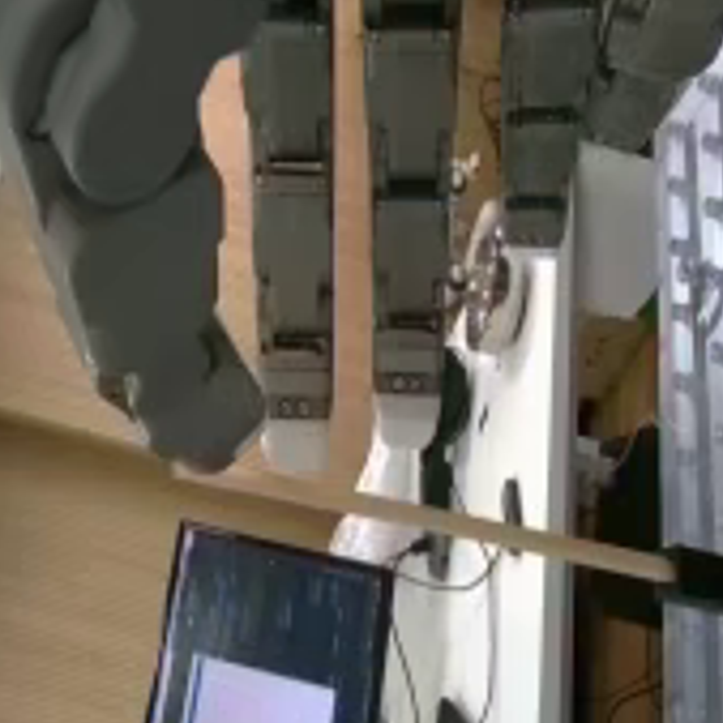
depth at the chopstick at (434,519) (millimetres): 152
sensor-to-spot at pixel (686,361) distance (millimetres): 252
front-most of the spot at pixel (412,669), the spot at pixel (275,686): spot at pixel (275,686)
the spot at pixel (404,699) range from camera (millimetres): 987
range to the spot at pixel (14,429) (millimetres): 2583
